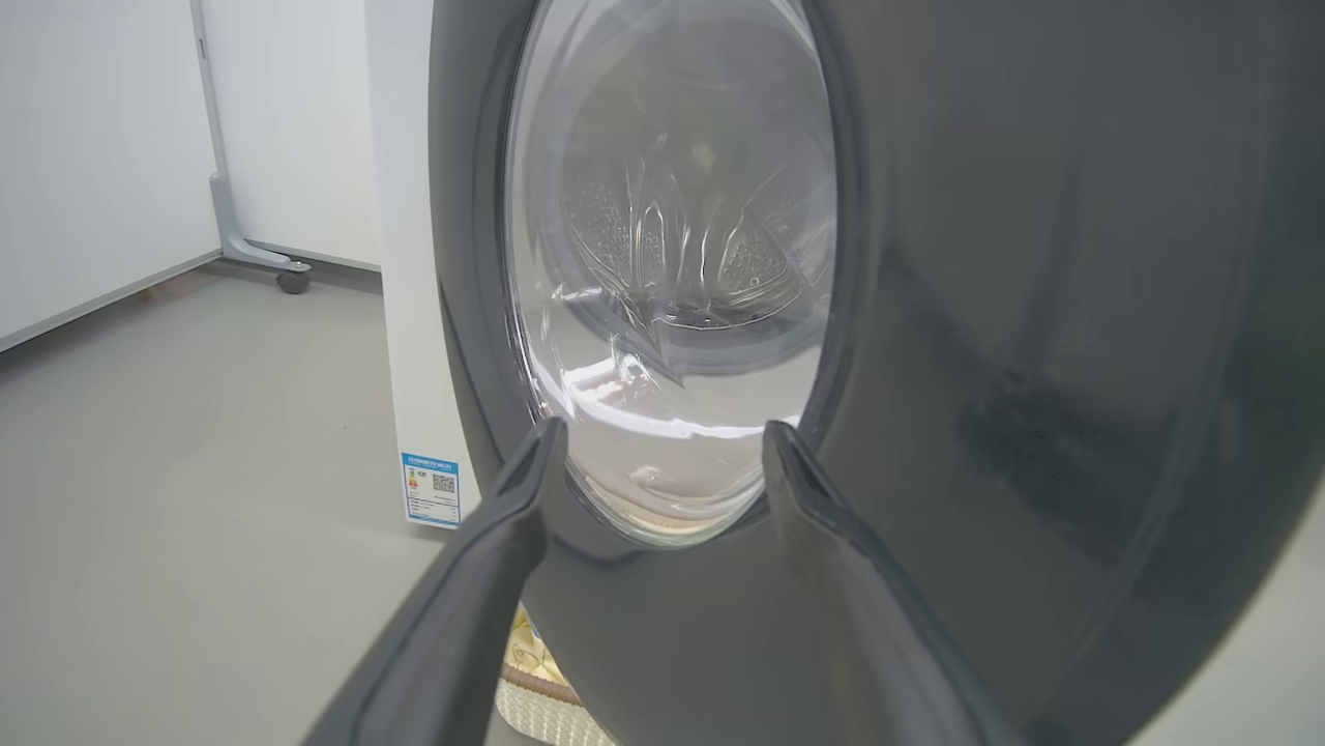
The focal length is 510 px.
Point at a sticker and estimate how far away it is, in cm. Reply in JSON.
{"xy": [430, 475], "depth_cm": 56.6}
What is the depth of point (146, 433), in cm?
67.7
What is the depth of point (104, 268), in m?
0.80
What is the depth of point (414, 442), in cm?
54.4
